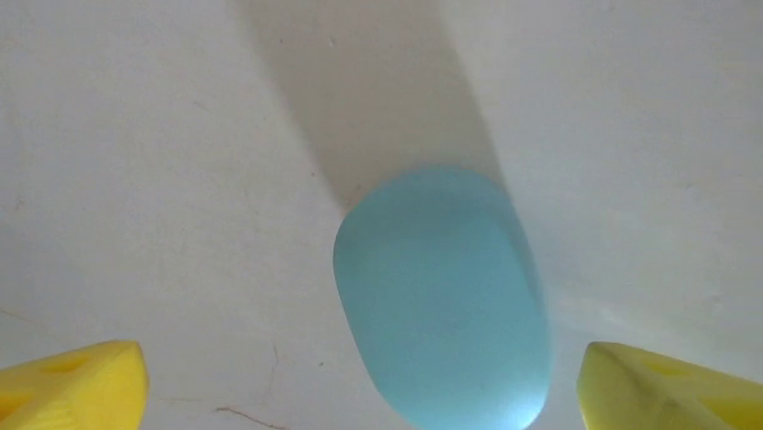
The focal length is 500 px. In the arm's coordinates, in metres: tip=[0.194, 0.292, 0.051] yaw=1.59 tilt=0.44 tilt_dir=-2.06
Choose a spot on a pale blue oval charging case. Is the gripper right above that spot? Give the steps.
Pale blue oval charging case: at (436, 272)
Spot straight below the gripper: (384, 336)
Gap right in the picture ~ 0.010 m
Gap up in the picture ~ 0.016 m
Picture right, in the arm's axes = (cos(yaw), sin(yaw)) = (cos(1.59), sin(1.59)) = (-0.019, 1.000)
Picture up, in the arm's axes = (-sin(yaw), cos(yaw)) = (-1.000, -0.019)
Move = gap right * picture right + gap up * picture up = 0.010 * (-0.019, 1.000) + 0.016 * (-1.000, -0.019) = (-0.016, 0.010) m
New position = tip + move = (0.194, 0.292) + (-0.016, 0.010) = (0.178, 0.302) m
Distance to move = sqrt((-0.016)**2 + 0.010**2) = 0.019 m
Lined up (within 0.02 m)? 0.019 < 0.02, so yes
